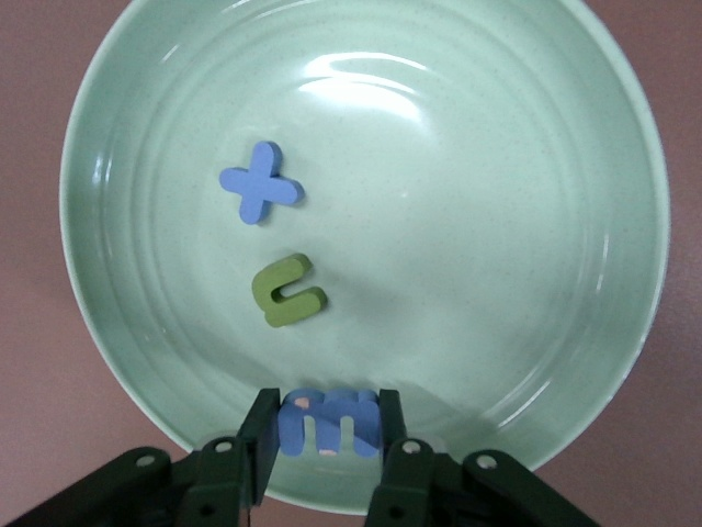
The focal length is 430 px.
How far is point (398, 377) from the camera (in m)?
0.17
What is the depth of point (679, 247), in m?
0.14
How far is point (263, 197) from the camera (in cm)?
15.2
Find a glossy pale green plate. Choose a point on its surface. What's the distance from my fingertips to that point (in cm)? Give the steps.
Where the fingertips would meet: at (327, 429), depth ~ 16.4 cm
Glossy pale green plate: at (527, 220), depth ~ 14.6 cm
Ahead = object depth - fingertip depth = 14.6 - 16.4 = -1.8 cm
Right of the fingertips ~ 7.0 cm
Down from the fingertips ~ -7.9 cm
Total distance = sqrt(ahead**2 + right**2 + down**2) = sqrt((-1.8)**2 + 7.0**2 + (-7.9)**2) = 10.7 cm
